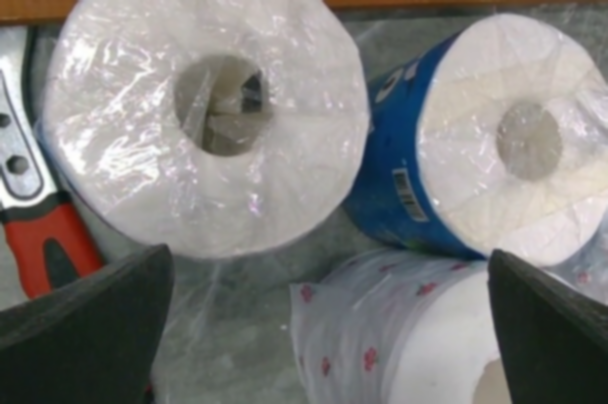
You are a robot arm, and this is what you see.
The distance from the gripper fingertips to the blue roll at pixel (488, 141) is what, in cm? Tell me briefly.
About 11.0 centimeters.
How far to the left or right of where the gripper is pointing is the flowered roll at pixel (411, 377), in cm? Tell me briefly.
2.8 centimeters right, roughly.
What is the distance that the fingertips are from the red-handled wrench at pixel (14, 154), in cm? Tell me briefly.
17.7 centimeters, roughly.
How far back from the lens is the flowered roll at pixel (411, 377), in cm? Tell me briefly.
Estimated at 20.2 centimeters.
